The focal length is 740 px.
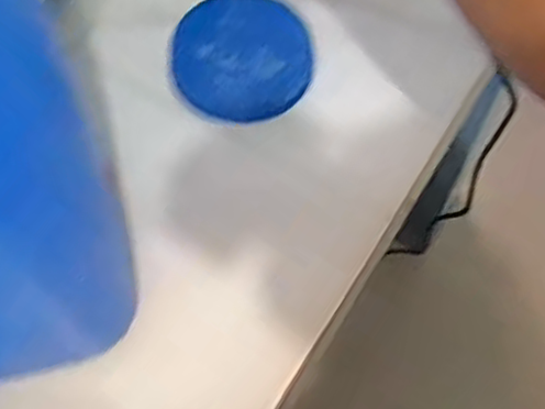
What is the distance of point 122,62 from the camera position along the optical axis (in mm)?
652

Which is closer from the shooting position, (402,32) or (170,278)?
(170,278)

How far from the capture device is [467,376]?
4.504 ft

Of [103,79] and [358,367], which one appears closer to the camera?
[103,79]

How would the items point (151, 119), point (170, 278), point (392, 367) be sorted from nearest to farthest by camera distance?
point (170, 278) → point (151, 119) → point (392, 367)

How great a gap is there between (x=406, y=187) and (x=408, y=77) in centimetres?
11.6

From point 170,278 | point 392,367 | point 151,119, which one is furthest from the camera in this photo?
point 392,367

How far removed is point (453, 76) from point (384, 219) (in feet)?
0.45

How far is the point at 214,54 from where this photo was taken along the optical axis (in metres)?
0.63

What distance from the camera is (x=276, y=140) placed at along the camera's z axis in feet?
1.97

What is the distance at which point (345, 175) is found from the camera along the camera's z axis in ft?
1.96

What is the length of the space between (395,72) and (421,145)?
0.291 feet

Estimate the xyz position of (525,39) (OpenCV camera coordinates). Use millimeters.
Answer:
(129, -84, 387)

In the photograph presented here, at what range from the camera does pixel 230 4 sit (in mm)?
649

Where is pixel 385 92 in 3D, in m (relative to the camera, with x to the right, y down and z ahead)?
(0.092, -0.092, 0.617)

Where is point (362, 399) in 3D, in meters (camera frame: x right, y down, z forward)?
(0.176, 0.384, 1.449)

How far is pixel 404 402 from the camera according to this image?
142.6 centimetres

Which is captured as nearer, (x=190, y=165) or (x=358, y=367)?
(x=190, y=165)

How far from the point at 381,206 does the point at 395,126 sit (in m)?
0.07

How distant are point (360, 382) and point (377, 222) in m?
0.94

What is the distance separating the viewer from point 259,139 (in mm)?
602

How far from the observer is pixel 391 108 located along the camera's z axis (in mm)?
612

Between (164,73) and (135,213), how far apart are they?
13.0cm
